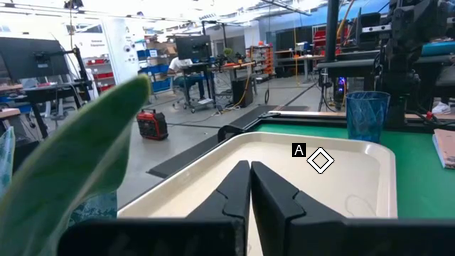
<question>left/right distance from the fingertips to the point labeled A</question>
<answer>right: 179 millimetres</answer>
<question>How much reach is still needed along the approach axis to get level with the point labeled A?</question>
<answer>about 336 millimetres</answer>
